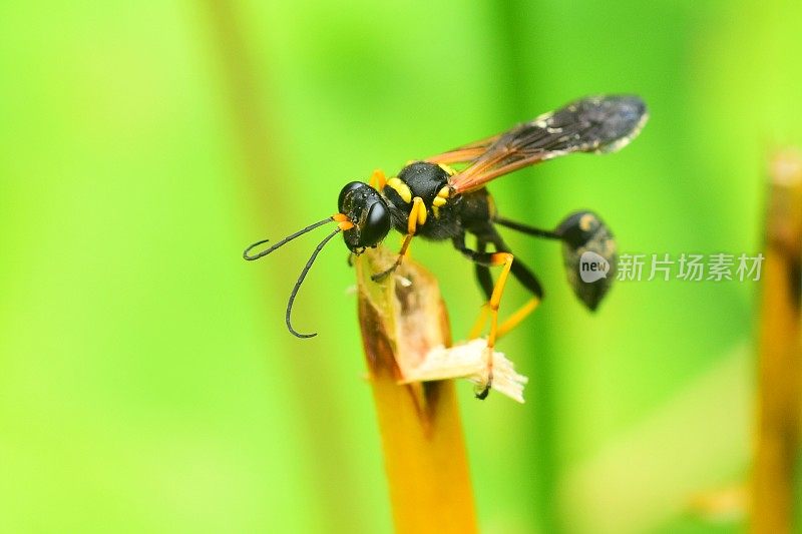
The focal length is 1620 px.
* **the point at 657,167 camera range:** 0.075 metres
* **the black and yellow wasp seen at 474,206 camera range:** 0.074 metres
* **the point at 230,273 camera range:** 0.076 metres
* **the point at 747,1 camera range:** 0.077 metres
